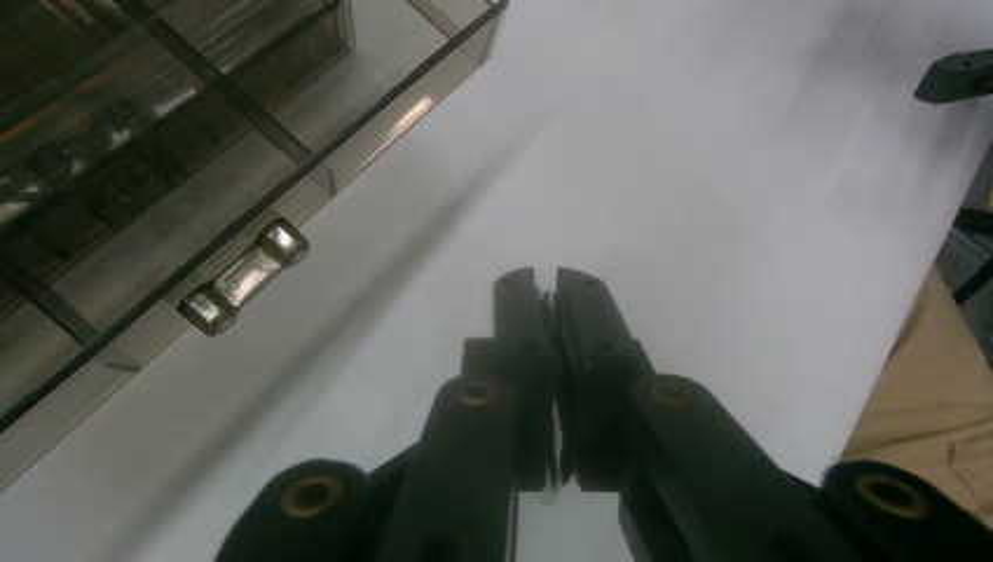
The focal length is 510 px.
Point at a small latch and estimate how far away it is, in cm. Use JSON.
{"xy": [211, 305], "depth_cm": 12.7}
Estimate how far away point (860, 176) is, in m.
0.29
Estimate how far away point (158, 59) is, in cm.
16.4
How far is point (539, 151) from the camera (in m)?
0.26
